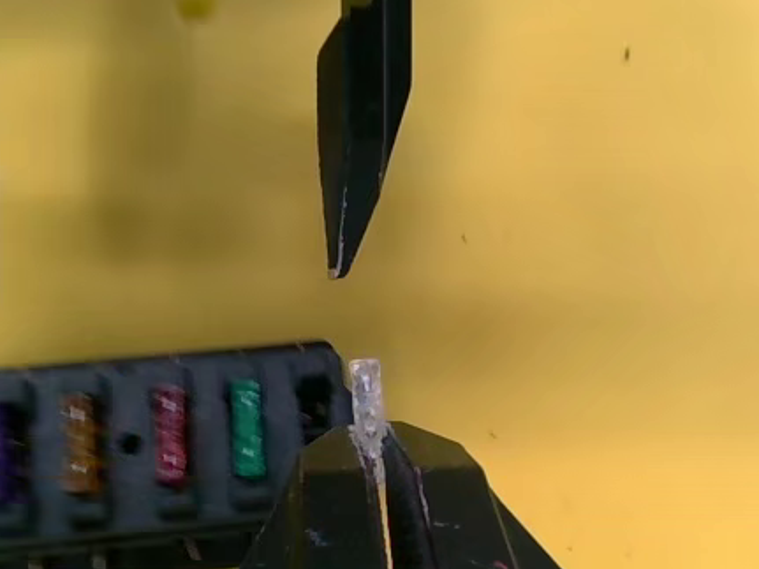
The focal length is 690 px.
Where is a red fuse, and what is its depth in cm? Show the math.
Position in the image: (171, 421)
Endpoints: (169, 384), (172, 485)
Size in pixels = √((172 - 169)² + (485 - 384)²) = 101 px
True size ≈ 2.1 cm
Depth = focal length · true size / size in pixels = 690 · 2.1 / 101 = 14.3 cm
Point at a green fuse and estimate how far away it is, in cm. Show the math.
Position in the image: (249, 460)
Endpoints: (245, 380), (249, 477)
Size in pixels = √((249 - 245)² + (477 - 380)²) = 97 px
True size ≈ 2.0 cm
Depth = focal length · true size / size in pixels = 690 · 2.0 / 97 = 14.2 cm
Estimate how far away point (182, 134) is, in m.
0.182
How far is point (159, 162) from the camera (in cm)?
17.9
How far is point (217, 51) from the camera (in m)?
0.190
